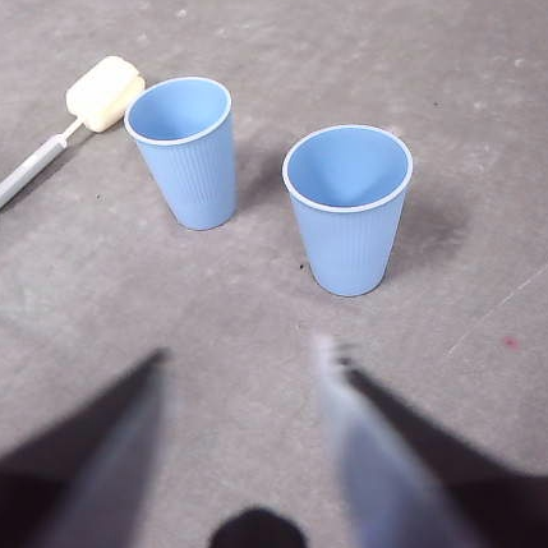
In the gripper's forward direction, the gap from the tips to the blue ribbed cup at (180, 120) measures 0.370 metres.
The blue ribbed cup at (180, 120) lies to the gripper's left.
